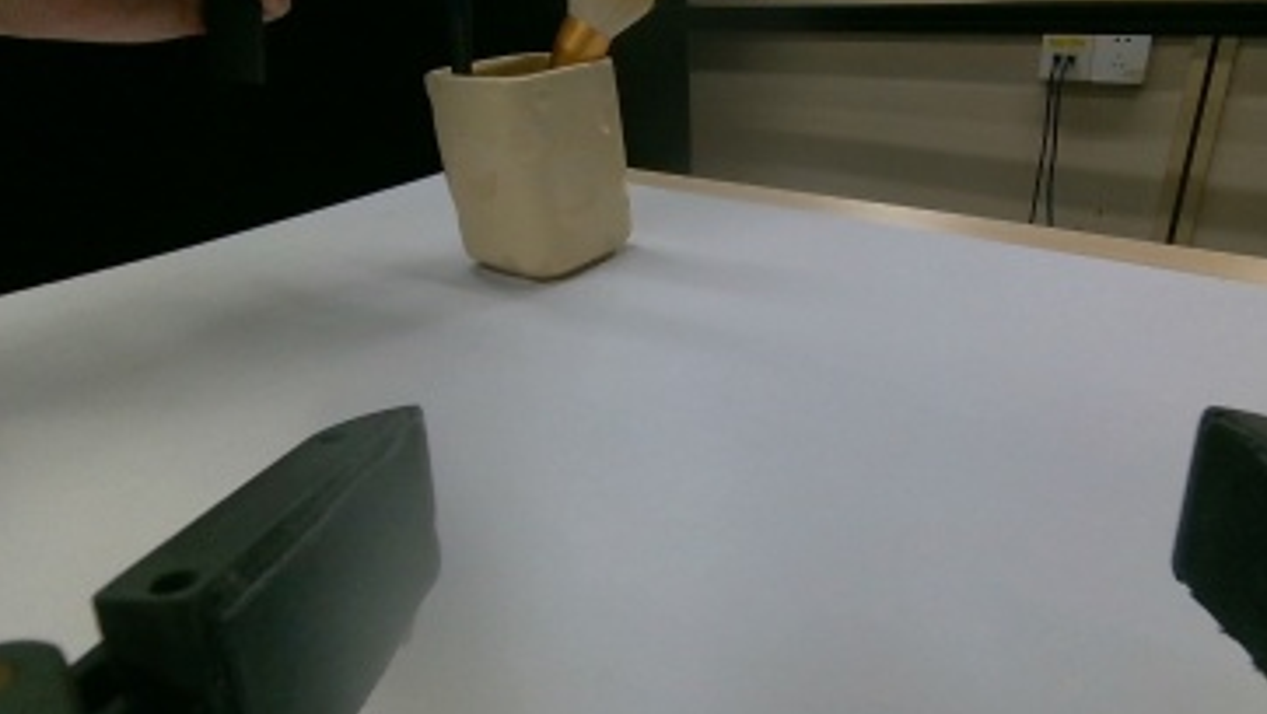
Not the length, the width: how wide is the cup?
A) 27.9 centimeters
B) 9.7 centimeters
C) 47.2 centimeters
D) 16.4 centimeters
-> B
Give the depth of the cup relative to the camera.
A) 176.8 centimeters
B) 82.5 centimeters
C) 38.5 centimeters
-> C
